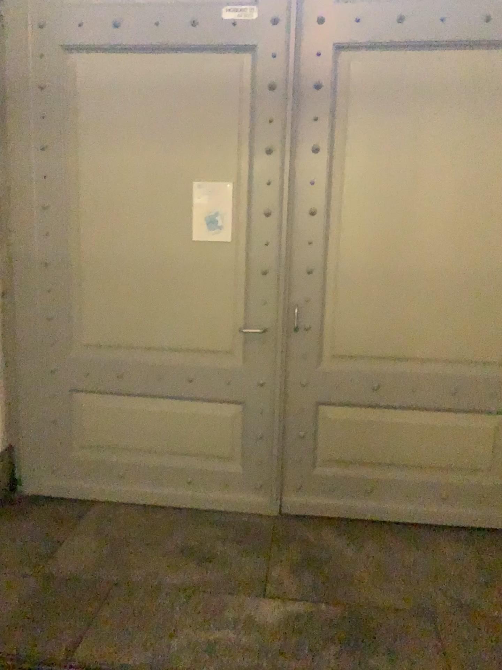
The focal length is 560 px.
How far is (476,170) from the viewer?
9.20 ft

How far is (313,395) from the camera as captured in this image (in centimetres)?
305

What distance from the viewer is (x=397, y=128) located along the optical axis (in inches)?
111

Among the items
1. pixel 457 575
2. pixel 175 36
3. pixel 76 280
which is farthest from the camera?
pixel 76 280

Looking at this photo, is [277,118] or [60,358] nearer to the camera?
[277,118]

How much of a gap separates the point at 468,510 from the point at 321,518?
791 millimetres

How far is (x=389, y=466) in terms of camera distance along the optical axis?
307 centimetres

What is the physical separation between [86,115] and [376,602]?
9.04 feet

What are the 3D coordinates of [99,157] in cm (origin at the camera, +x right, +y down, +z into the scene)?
(-80, -90, 297)

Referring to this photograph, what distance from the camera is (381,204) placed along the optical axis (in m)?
2.88

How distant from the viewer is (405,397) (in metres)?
3.01

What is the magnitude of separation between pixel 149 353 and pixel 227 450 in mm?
693

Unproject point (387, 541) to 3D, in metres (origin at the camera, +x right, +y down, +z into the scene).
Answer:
(0.71, 1.12, 2.92)

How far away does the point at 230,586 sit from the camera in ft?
8.27

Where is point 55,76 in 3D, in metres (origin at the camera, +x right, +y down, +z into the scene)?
(-1.02, -1.31, 2.93)

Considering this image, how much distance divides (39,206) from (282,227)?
1325 millimetres

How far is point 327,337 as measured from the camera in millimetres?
3002

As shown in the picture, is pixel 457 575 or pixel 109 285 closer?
pixel 457 575

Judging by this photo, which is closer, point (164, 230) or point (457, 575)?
point (457, 575)

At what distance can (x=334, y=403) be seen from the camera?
3049 millimetres

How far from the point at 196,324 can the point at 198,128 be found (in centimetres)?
102

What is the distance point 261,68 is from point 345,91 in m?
0.43

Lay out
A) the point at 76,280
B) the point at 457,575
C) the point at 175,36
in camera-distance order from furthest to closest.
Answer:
1. the point at 76,280
2. the point at 175,36
3. the point at 457,575
